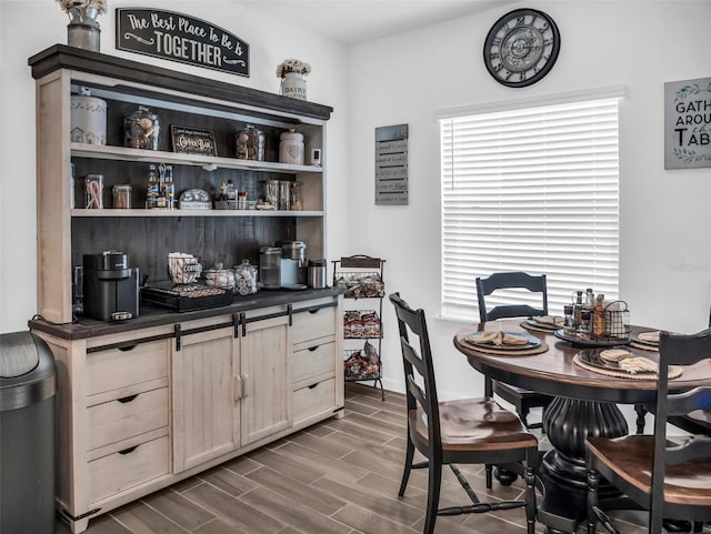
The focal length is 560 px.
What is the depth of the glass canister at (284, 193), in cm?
370.1
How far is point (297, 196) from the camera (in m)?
3.82
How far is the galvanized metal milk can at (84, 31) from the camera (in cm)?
254.3
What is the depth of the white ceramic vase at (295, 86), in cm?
358.4
